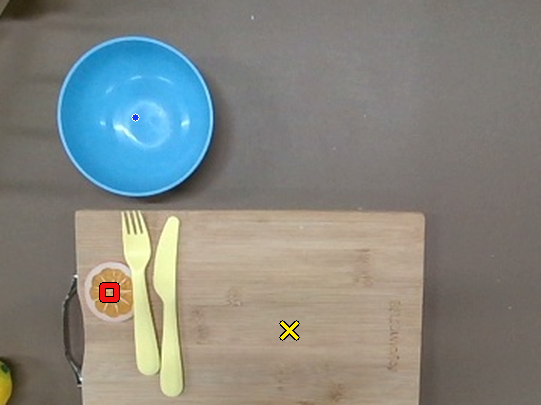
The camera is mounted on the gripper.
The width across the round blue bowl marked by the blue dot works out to 14 centimetres.
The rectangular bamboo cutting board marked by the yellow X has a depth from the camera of 56 centimetres.
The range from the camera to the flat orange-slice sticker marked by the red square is 56 centimetres.
